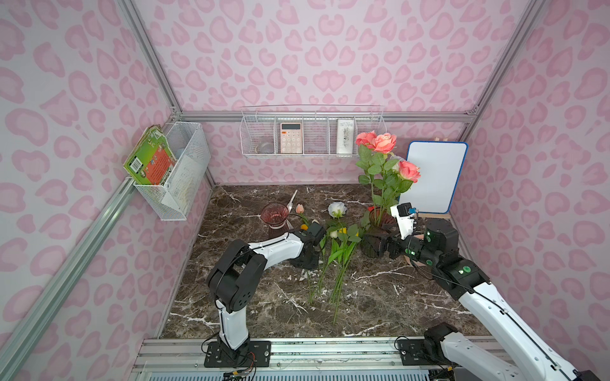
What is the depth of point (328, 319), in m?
0.819
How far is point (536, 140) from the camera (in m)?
0.743
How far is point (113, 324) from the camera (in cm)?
67.7
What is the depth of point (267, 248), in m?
0.566
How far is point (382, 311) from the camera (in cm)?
83.3
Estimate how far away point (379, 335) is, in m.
0.786
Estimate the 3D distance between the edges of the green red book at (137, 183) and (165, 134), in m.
0.186
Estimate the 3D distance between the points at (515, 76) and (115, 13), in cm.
126.4
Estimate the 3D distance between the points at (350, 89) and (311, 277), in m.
0.739
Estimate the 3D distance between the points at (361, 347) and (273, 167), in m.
0.855
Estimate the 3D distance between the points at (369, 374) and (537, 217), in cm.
71.1
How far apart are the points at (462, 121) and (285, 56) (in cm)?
76.6
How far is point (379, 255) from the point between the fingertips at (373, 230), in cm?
10.2
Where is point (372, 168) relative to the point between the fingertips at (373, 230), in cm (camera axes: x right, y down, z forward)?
0.6, -19.5, 3.4
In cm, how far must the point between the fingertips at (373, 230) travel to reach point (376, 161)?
21.5
